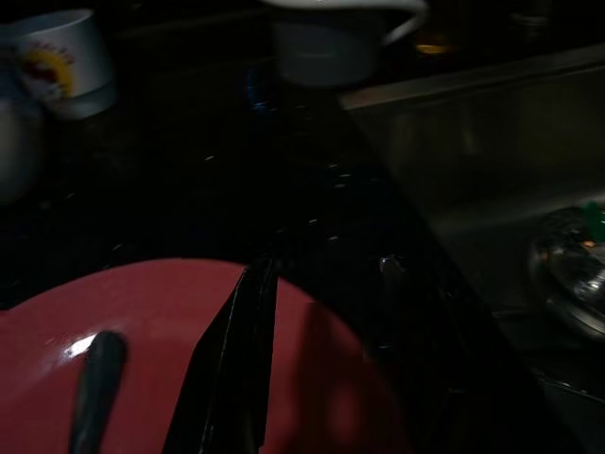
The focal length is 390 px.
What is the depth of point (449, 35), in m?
0.422
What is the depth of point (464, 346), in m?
0.069
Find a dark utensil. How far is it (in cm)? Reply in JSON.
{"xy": [106, 355], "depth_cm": 18.1}
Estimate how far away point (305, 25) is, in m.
0.355
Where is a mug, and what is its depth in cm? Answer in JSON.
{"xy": [66, 70], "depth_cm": 36.7}
